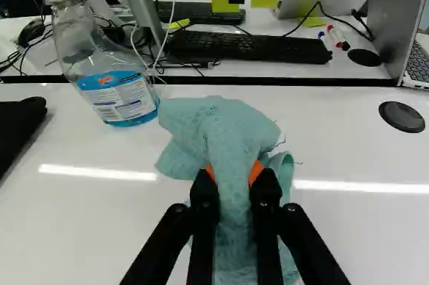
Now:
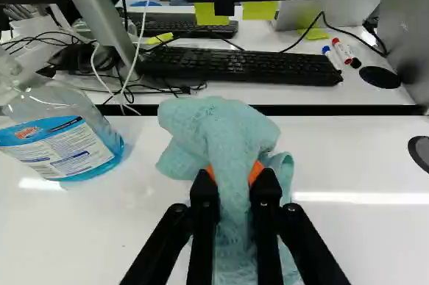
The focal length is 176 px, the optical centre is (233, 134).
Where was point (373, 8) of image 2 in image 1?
[364, 0]
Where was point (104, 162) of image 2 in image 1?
[149, 112]
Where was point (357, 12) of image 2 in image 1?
[350, 3]
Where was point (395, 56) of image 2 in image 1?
[378, 40]
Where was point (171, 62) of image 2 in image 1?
[191, 43]
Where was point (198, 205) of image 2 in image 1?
on the gripper
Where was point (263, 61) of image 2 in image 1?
[267, 43]
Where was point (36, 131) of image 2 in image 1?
[112, 79]
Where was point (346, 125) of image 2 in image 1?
[332, 93]
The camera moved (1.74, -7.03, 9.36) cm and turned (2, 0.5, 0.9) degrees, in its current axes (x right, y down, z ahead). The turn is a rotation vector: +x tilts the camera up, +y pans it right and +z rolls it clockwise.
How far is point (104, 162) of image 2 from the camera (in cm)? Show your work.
In image 1: (149, 112)
Lens distortion: small
Without the rotation = (149, 112) rotated by (-2, -0.5, -0.9) degrees = (147, 119)
Disparity in x = 147 - 104 = 43 px
Pixels from centre = 147 - 233 = -86 px
Depth = (focal length * move right - pixels from centre * move ahead) / disparity = (176 * 1.74 - (-86) * 9.36) / 43 = (306.24 - (-804.96)) / 43 = 1111.2 / 43 = 25.8 cm
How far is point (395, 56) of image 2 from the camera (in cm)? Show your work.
In image 1: (378, 40)
Lens distortion: small
Without the rotation = (378, 40) rotated by (-2, -0.5, -0.9) degrees = (371, 46)
Disparity in x = 371 - 395 = -24 px
Pixels from centre = 371 - 233 = 138 px
Depth = (focal length * move right - pixels from centre * move ahead) / disparity = (176 * 1.74 - 138 * 9.36) / (-24) = (306.24 - 1291.68) / (-24) = -985.44 / (-24) = 41.1 cm
